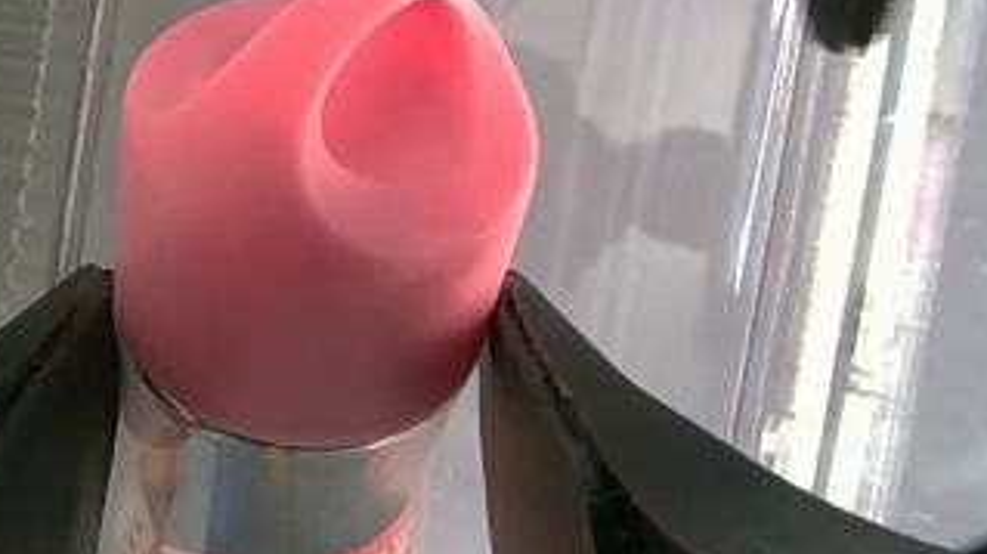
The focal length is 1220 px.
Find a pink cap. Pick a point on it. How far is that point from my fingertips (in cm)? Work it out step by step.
Where the fingertips would meet: pixel (299, 293), depth ≈ 14.9 cm
Pink cap: pixel (326, 137), depth ≈ 11.6 cm
Ahead = object depth − fingertip depth = 11.6 − 14.9 = -3.3 cm
Right of the fingertips ≈ 0.4 cm
Down from the fingertips ≈ -1.8 cm
Distance = √(ahead² + right² + down²) = √((-3.3)² + 0.4² + (-1.8)²) = 3.8 cm
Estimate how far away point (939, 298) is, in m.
0.36
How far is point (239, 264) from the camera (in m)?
0.12
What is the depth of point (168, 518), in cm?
13.7
